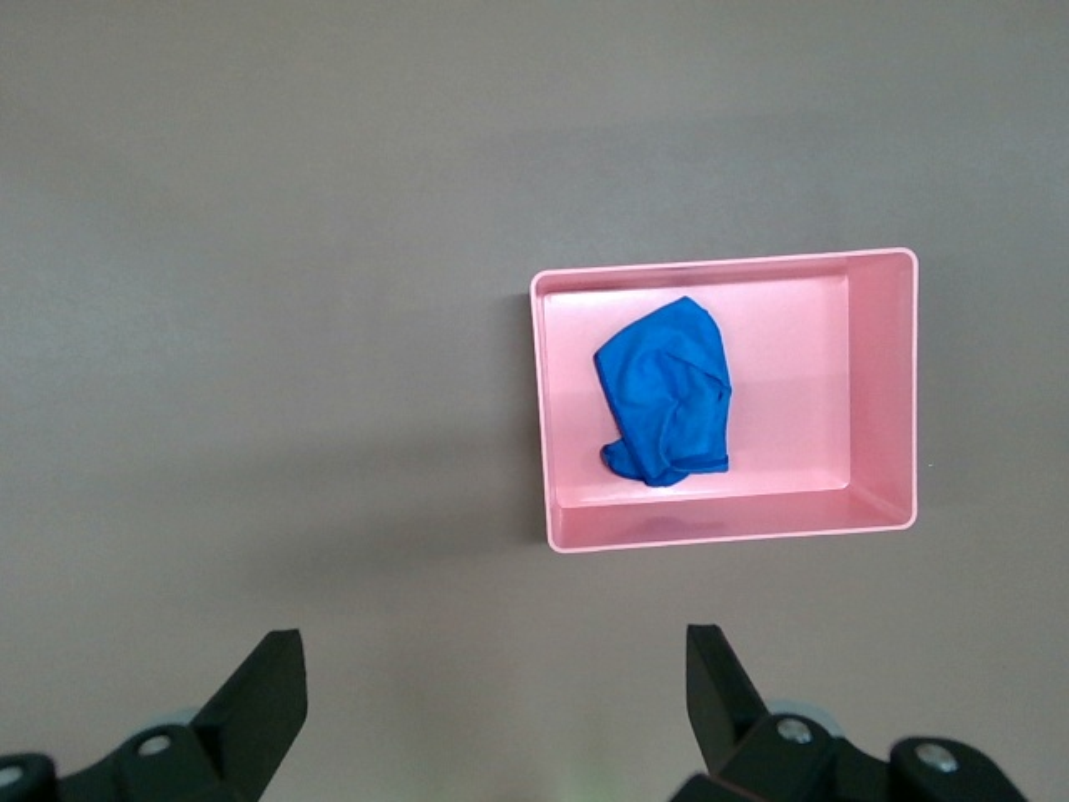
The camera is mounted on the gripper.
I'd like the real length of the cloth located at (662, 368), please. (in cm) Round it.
17cm
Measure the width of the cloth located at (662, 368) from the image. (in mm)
117mm
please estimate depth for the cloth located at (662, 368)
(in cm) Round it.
62cm
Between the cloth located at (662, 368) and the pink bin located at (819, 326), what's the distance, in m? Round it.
0.16m
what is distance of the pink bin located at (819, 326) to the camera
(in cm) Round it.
63cm
